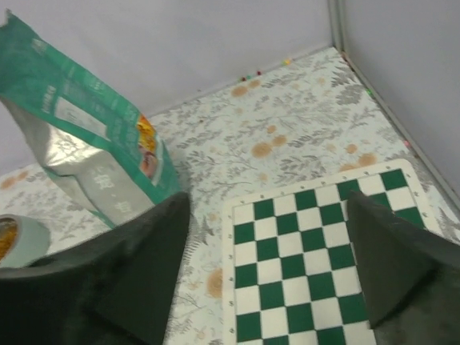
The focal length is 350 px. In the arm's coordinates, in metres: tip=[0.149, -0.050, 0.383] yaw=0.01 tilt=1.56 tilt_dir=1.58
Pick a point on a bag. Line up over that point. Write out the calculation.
Bag: at (93, 138)
Going straight down, the gripper lands: below the picture
Offset right in the picture ≈ -0.271 m
Offset up in the picture ≈ 0.219 m
Picture right, in the arm's axes = (cos(yaw), sin(yaw)) = (cos(0.01), sin(0.01)) = (1.000, 0.010)
Picture up, in the arm's axes = (-sin(yaw), cos(yaw)) = (-0.010, 1.000)
Move = offset right × picture right + offset up × picture up = -0.271 × (1.000, 0.010) + 0.219 × (-0.010, 1.000) = (-0.273, 0.216) m
New position = tip + move = (0.149, -0.050) + (-0.273, 0.216) = (-0.124, 0.166) m
Distance to move = √((-0.273)² + 0.216²) = 0.348 m
Lined up to begin with (within 0.02 m)? 0.348 ≥ 0.02, so no
